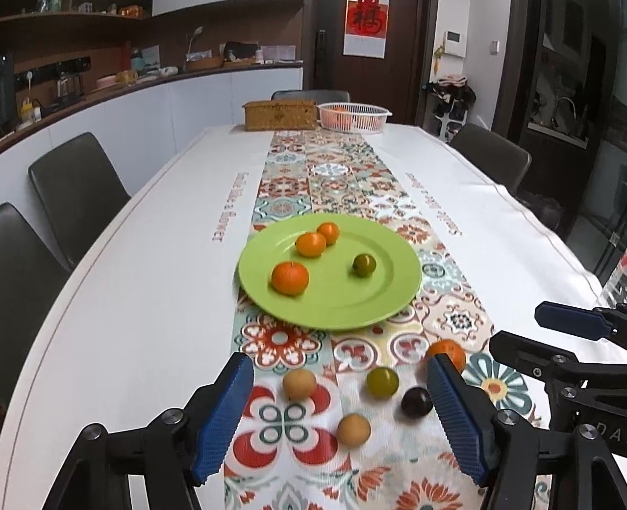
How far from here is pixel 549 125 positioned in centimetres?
196.4

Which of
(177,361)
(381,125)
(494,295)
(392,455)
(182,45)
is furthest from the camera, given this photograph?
(182,45)

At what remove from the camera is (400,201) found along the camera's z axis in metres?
0.543

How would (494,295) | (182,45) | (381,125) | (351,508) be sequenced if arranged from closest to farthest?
(351,508)
(494,295)
(381,125)
(182,45)

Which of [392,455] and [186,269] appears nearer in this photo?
[392,455]

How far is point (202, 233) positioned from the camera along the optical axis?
452 mm

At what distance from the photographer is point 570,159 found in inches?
66.71

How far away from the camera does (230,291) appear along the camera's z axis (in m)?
0.346

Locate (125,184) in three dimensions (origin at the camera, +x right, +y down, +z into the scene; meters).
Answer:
(-0.908, -0.350, 1.220)

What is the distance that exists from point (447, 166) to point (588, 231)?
1.021 meters

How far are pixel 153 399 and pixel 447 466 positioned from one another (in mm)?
263

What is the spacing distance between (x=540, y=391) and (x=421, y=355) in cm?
14.1

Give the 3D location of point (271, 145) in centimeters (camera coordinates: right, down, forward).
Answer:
(-12.8, -32.6, 84.9)

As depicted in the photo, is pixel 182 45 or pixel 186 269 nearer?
pixel 186 269

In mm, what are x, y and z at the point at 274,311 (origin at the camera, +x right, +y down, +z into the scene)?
(-39, 55, 293)

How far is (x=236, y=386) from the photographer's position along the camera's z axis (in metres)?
0.099

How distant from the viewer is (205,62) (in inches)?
65.24

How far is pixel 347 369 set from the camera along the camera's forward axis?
26.1cm

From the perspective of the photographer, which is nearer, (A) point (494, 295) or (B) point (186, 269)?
(A) point (494, 295)

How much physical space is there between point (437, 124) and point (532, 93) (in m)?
0.800

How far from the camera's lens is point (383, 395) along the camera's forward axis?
0.226 m

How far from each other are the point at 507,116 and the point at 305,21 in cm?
152.6

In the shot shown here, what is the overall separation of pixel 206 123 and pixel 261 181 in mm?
1538
